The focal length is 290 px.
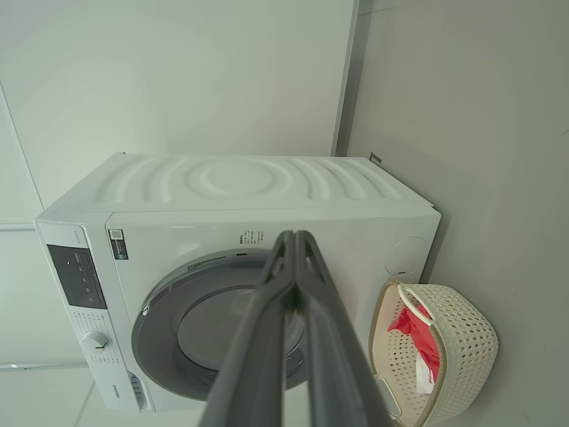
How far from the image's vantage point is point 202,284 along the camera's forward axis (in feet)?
1.845

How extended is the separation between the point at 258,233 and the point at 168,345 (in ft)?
1.022

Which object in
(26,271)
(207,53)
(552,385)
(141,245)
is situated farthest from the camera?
(26,271)

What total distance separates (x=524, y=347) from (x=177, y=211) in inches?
25.72

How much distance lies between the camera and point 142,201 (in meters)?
0.613

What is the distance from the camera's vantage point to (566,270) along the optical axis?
392 millimetres

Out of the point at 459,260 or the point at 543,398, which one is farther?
the point at 459,260

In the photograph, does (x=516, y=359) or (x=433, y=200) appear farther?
(x=433, y=200)

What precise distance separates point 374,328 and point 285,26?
2.789 ft

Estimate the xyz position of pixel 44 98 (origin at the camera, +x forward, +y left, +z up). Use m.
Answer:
(0.866, 0.709, 0.339)

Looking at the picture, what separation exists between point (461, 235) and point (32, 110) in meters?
1.209

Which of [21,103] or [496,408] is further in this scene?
[21,103]

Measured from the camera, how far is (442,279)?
639mm

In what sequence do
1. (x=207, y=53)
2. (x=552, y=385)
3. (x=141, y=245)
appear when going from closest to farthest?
(x=552, y=385) → (x=141, y=245) → (x=207, y=53)

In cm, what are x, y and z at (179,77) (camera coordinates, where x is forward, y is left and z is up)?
(88.2, 30.7, 39.6)

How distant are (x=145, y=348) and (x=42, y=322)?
132.2 cm

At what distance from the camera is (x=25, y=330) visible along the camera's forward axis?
56.59 inches

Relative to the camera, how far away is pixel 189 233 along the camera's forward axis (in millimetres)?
557

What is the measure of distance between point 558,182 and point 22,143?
52.09 inches

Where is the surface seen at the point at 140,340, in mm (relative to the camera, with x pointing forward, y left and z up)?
(564, 290, -254)

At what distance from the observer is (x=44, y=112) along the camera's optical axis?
884mm

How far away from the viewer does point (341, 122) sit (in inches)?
43.31

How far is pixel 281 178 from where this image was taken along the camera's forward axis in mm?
745
